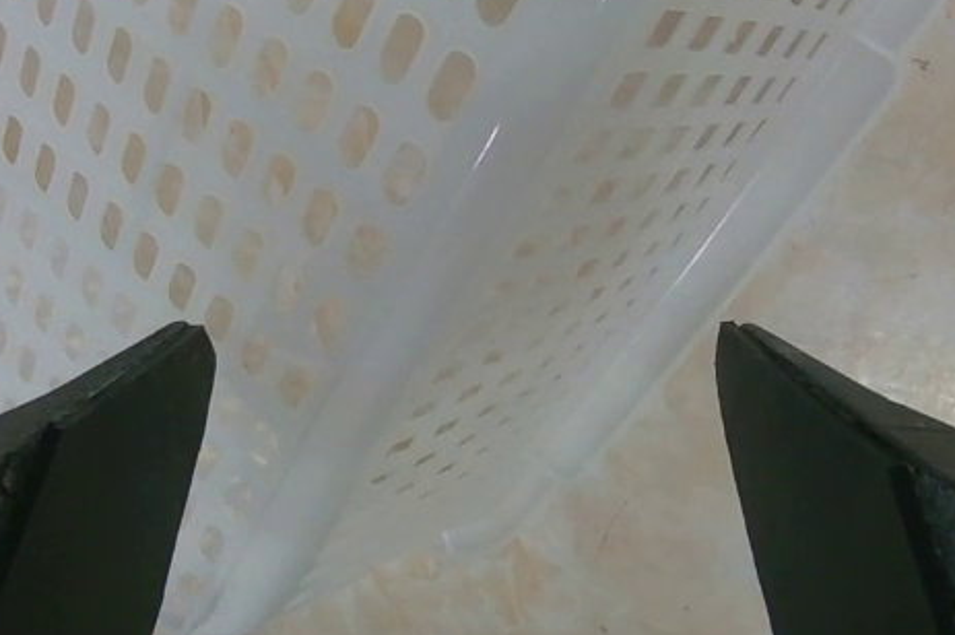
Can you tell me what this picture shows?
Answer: A white plastic basket full of holes sits on a mottled beige surface, with a dark gripper finger on either side of the view.
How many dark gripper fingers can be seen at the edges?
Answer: Two
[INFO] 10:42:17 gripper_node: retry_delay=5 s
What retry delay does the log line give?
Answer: 5 s
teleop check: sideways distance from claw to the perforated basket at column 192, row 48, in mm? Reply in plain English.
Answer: Roughly 43 mm left for the perforated basket at column 192, row 48.
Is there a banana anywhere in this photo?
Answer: No
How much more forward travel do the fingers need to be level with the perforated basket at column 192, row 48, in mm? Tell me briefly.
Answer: 32 mm ahead.
